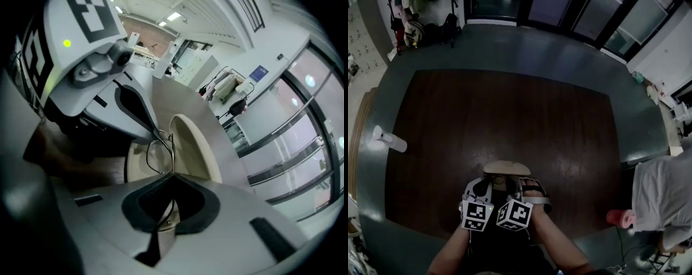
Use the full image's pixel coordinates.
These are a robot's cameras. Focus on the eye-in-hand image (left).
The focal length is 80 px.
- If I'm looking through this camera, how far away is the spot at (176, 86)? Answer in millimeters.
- It's about 430 mm away.
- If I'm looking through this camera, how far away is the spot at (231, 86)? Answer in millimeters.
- It's about 1369 mm away.
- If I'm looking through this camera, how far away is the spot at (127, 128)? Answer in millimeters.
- It's about 91 mm away.
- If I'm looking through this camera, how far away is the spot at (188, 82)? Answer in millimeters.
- It's about 2424 mm away.
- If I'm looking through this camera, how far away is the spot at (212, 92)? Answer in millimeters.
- It's about 1809 mm away.
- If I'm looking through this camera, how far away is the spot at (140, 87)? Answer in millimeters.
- It's about 116 mm away.
